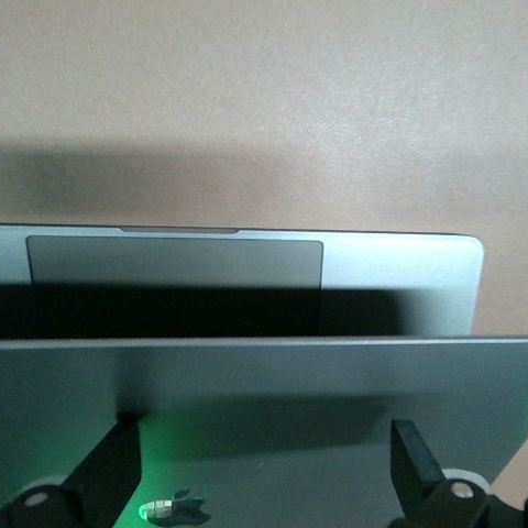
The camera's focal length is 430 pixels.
jaw alignment to the laptop at [270, 426] ... Right by 0.1 inches, then up by 0.3 inches
